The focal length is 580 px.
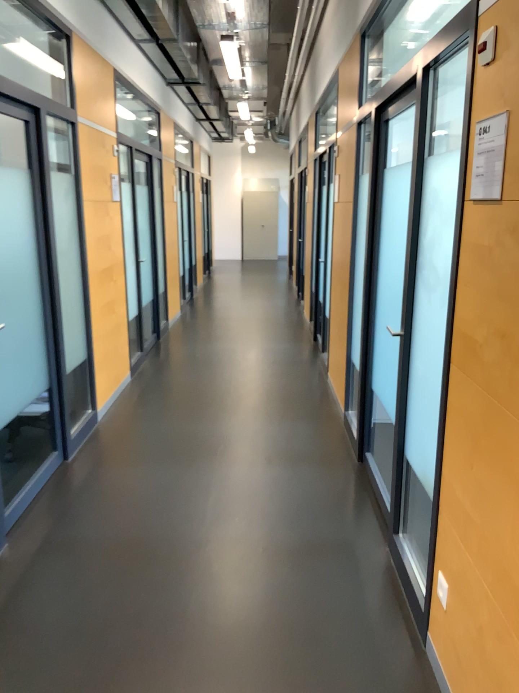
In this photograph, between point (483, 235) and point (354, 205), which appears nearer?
point (483, 235)

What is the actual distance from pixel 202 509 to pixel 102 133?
2809mm

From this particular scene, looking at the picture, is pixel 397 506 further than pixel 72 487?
No

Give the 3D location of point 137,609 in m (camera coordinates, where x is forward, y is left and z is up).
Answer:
(2.29, 0.48, -1.06)

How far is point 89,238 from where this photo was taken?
414cm

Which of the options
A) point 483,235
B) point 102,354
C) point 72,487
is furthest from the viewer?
point 102,354

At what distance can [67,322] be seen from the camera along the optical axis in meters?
3.53

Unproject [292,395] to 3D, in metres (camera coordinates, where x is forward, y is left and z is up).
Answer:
(4.81, -0.28, -0.47)

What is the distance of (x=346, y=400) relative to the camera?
4.17 metres

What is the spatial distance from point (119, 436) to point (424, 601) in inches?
96.5

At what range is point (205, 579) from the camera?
8.09ft

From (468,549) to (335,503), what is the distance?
1.49 metres

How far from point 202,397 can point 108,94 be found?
2.40 metres

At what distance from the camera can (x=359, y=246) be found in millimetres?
3844

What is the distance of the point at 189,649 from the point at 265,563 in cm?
58

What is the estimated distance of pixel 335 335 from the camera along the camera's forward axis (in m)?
4.46

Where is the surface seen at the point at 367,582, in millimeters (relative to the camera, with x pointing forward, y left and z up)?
(2457, -464, -1030)

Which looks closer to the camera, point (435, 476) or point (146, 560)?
point (435, 476)

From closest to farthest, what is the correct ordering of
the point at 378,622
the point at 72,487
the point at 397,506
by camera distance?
the point at 378,622 → the point at 397,506 → the point at 72,487

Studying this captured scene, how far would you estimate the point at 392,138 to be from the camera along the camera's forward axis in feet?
13.9

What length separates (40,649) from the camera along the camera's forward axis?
2.08 metres

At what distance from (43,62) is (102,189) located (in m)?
0.96

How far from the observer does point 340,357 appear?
4.29 m
